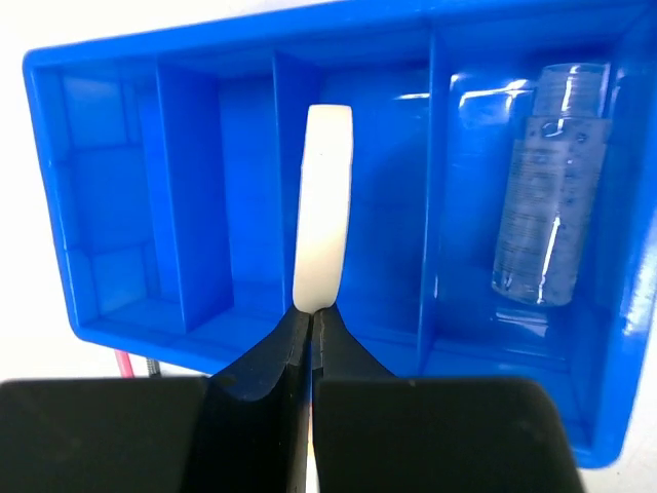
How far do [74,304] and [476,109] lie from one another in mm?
303

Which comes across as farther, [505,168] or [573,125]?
[505,168]

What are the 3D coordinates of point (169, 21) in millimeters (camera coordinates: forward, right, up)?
(300, -120, 171)

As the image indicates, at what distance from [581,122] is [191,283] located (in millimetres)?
252

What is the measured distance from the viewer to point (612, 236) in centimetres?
17.2

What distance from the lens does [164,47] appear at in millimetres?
214

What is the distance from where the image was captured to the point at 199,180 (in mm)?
286

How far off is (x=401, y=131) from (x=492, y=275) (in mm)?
102

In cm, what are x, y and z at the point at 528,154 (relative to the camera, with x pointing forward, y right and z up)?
(19.9, 9.8, 4.7)

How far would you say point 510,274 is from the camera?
21.6 centimetres

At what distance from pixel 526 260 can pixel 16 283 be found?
0.527 metres

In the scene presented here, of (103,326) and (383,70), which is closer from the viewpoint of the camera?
(383,70)

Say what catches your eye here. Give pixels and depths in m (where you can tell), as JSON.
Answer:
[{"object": "blue tray", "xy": [103, 154], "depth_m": 0.302}, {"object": "clear small bottle", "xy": [539, 185]}]

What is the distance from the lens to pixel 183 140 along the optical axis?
0.879 ft

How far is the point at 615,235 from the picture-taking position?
0.168m

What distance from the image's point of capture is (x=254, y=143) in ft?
0.962

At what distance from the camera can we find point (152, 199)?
345mm
